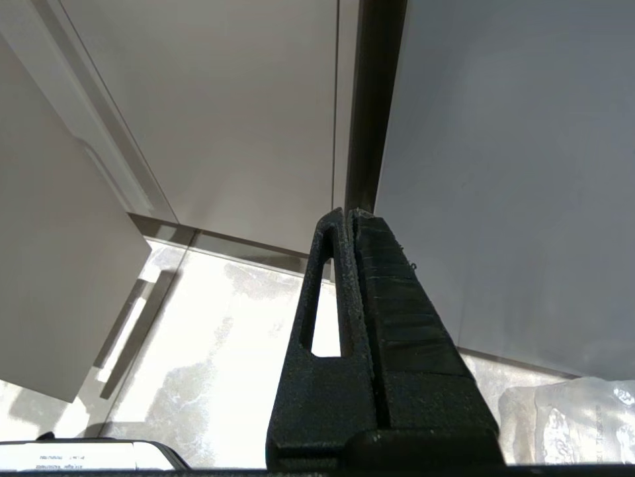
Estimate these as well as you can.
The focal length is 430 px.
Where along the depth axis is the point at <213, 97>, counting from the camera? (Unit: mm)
518
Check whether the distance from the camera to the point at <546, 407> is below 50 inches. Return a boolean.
True
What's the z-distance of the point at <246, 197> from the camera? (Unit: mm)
687
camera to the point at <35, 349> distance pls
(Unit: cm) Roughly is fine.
58
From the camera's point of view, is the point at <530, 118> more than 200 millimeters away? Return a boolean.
True
